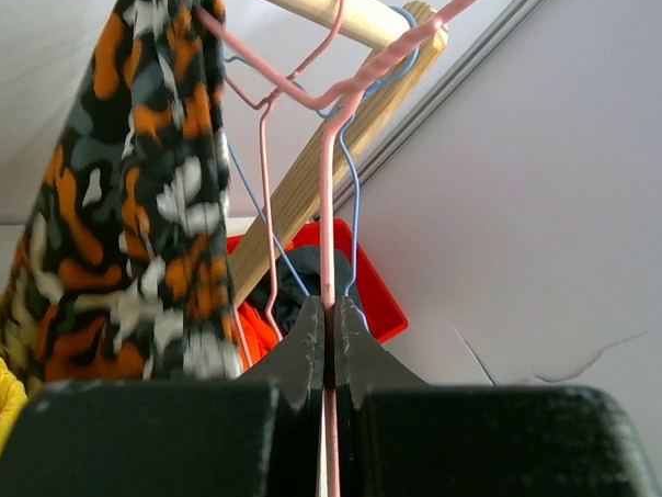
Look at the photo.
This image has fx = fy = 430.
Is the spot at (340, 214) farther from the camera than the spot at (234, 216)? Answer yes or no.
yes
Please compute the straight-line distance between the spot at (556, 154) and the spot at (31, 181).
A string stretched from the spot at (556, 154) to the spot at (31, 181) would measure 816 millimeters.
Say which is nearer to the lens: the spot at (544, 380) or the spot at (31, 181).
Of the two, the spot at (544, 380) and the spot at (31, 181), the one nearest the camera is the spot at (31, 181).
The spot at (617, 146) or the spot at (375, 259): which one is nearer the camera?
Between the spot at (617, 146) and the spot at (375, 259), the lens is nearest to the spot at (617, 146).
Could you tell me how far apart the spot at (375, 259) and the spot at (617, 146) really are?
The distance of the spot at (375, 259) from the spot at (617, 146) is about 531 millimeters.
Can you estimate how far the spot at (544, 380) is from the spot at (234, 216)?
The spot at (234, 216) and the spot at (544, 380) are 688 millimeters apart.
